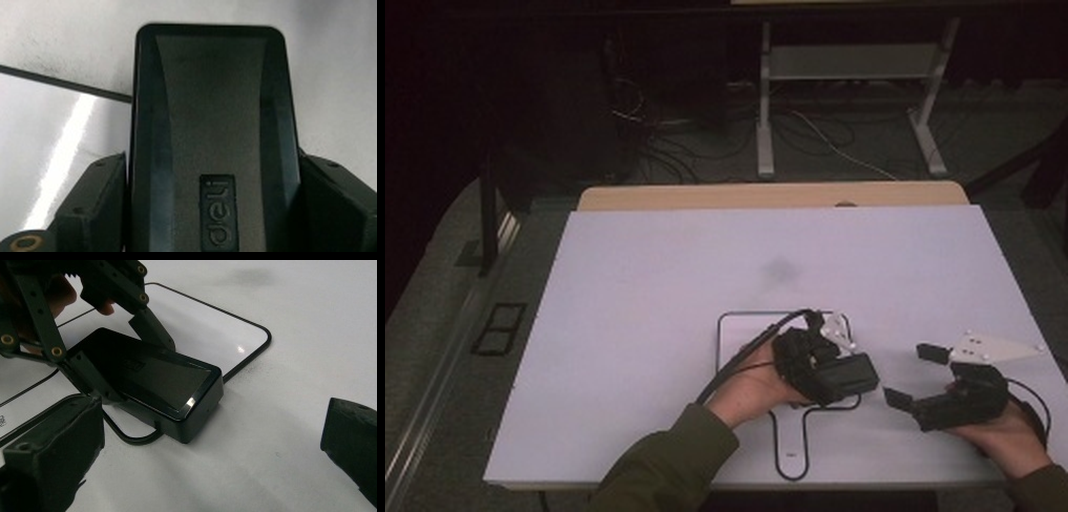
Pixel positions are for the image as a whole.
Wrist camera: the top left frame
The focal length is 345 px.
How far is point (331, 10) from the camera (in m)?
0.161
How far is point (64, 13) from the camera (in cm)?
15.4
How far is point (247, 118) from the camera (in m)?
0.092
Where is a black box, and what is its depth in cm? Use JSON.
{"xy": [211, 199], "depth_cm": 8.4}
